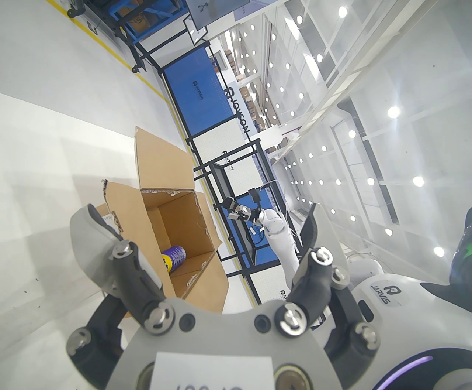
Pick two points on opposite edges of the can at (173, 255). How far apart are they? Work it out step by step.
True span ≈ 6.4 cm
Endpoints: (169, 247), (179, 266)
Span in pixels = √((179 - 169)² + (266 - 247)²) = 21 px
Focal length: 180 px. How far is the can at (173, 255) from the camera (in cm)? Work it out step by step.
Distance from the camera = focal length · true span / span in pixels = 180 · 6.4 / 21 = 54.9 cm
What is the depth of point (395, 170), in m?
3.991
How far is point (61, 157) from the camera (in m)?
0.368
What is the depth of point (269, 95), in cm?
569.1
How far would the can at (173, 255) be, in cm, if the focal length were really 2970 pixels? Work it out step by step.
Distance from the camera = focal length · true span / span in pixels = 2970 · 6.4 / 21 = 905.1 cm
